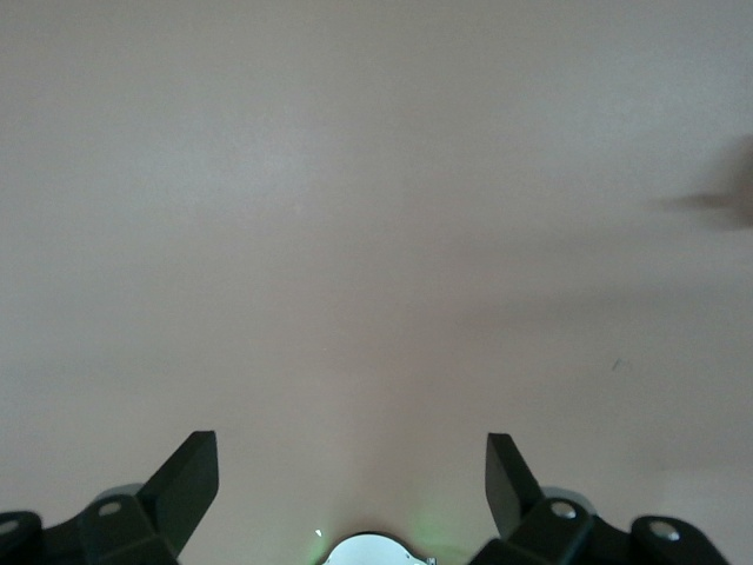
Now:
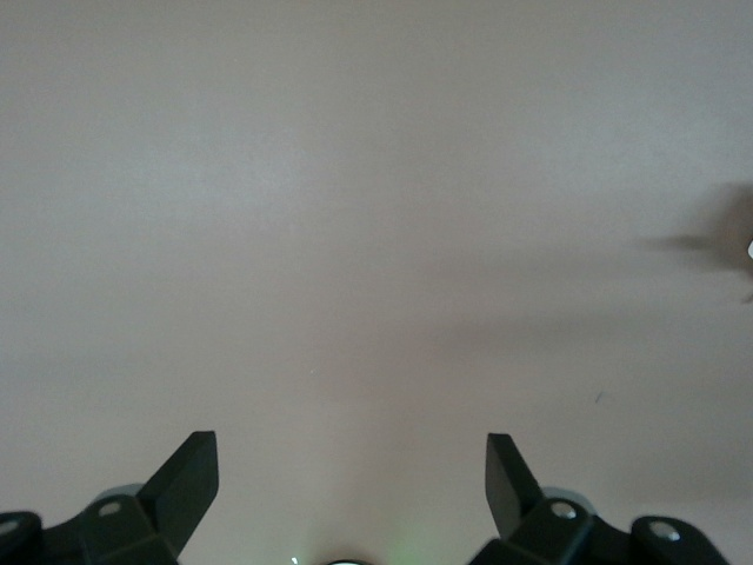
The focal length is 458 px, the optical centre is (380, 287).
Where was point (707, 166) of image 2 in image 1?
[725, 119]
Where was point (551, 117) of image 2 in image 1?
[555, 78]
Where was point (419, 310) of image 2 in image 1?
[428, 284]
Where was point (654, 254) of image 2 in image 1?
[670, 215]
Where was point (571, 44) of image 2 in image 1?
out of view
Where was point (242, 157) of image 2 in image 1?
[245, 139]
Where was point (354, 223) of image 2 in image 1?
[359, 199]
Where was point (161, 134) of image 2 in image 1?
[165, 122]
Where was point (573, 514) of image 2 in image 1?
on the gripper
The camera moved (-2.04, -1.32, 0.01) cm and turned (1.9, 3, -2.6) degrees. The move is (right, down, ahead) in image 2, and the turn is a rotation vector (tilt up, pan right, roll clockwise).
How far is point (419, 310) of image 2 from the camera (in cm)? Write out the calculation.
Same point in image 1: (428, 284)
Lens distortion: small
Corrected for the turn = (428, 284) rotated by (-1.9, -3, 2.6) degrees = (404, 301)
Disparity in x = 404 - 419 = -15 px
Pixels from centre = 404 - 380 = 24 px
Depth = (focal length × move right - pixels from centre × move ahead) / disparity = (458 × (-2.04) - 24 × 0.01) / (-15) = (-934.32 - 0.24) / (-15) = -934.56 / (-15) = 62.3 cm
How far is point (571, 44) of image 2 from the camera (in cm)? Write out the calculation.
Same point in image 1: out of view, so can't triangulate
Depth by eye ≈ 56.7 cm
